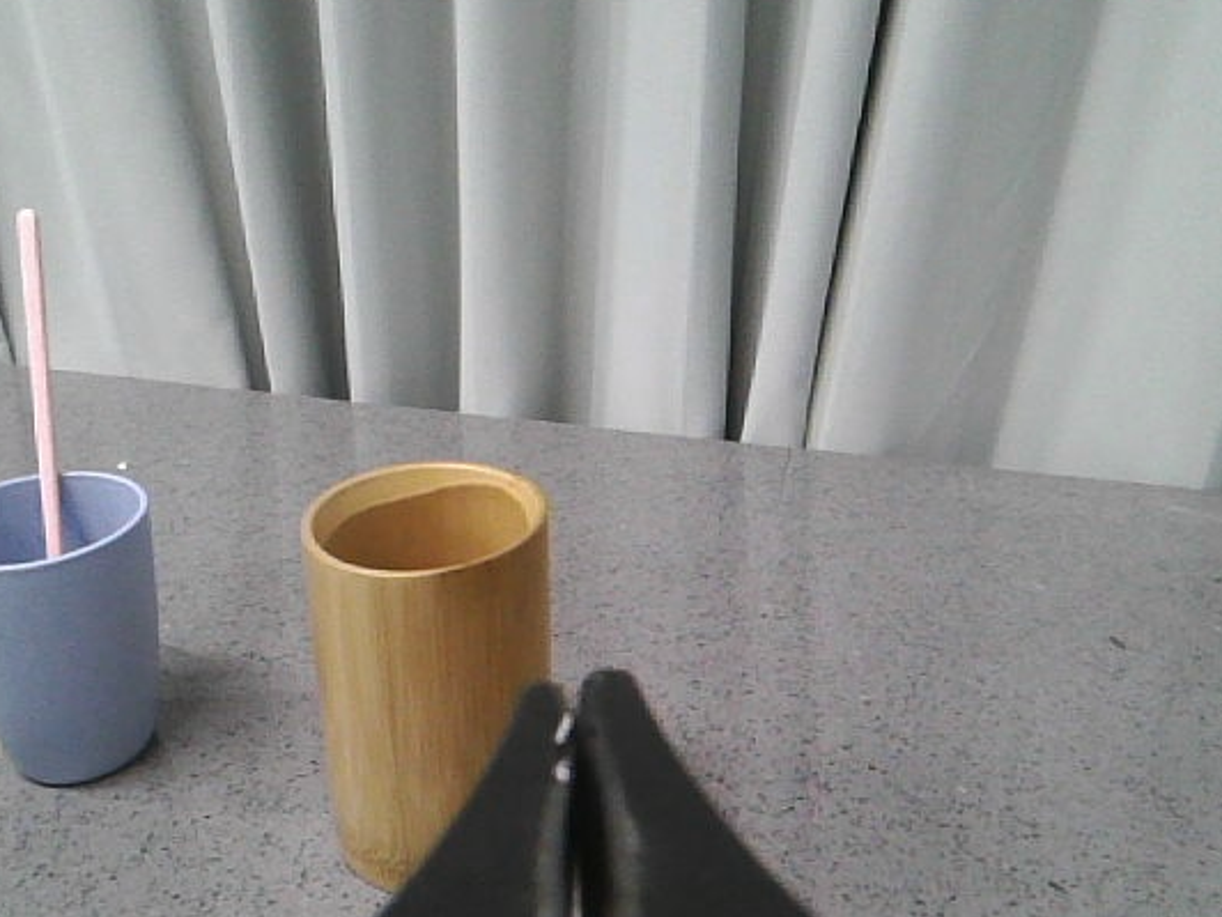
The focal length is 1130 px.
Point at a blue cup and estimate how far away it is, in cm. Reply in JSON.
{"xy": [53, 630], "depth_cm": 40.2}
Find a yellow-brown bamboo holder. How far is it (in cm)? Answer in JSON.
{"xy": [421, 600], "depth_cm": 33.8}
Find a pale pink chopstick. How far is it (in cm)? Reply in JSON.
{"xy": [28, 228], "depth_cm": 45.2}
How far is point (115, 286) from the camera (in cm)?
82.5
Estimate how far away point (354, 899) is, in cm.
38.9
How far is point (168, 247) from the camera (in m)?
0.799
